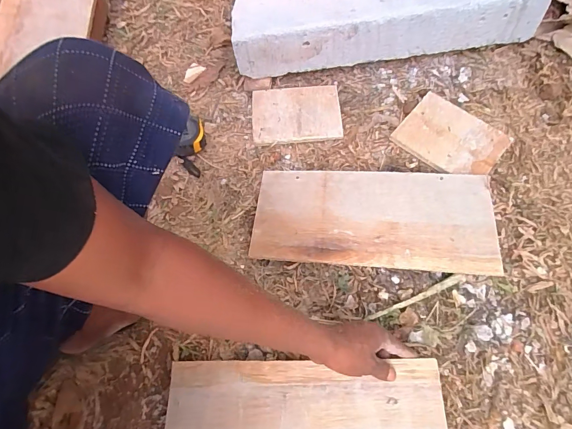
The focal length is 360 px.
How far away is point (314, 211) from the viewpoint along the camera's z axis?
2.080 feet

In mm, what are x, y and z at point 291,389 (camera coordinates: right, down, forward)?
(8, 243, 498)

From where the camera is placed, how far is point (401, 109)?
731mm

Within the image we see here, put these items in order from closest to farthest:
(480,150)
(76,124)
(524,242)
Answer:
(76,124), (524,242), (480,150)

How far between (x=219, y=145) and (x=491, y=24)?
59.6 centimetres

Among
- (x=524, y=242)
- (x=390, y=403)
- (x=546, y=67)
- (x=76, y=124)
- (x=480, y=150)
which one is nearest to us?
(x=76, y=124)

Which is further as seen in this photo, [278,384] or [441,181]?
[441,181]

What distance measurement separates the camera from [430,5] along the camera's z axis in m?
0.69

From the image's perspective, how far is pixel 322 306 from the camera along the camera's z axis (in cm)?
58.3

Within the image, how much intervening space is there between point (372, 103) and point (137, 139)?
58.2 cm

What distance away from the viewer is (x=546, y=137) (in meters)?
0.69

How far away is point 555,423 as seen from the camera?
0.49 m

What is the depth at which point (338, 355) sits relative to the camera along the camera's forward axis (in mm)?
433

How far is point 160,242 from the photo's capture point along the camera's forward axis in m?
0.31

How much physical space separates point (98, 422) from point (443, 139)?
76.5cm

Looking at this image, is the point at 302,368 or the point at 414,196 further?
the point at 414,196

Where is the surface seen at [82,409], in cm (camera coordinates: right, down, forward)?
(-31.3, 30.1, 55.1)

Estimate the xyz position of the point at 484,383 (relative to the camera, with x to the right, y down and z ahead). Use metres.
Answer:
(0.286, 0.244, 0.516)

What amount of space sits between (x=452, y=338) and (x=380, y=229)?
0.20m

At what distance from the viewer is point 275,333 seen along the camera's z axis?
395 mm

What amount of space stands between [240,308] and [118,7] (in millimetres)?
991

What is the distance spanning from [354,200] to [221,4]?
671mm

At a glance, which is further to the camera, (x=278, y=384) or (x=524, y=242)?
(x=524, y=242)
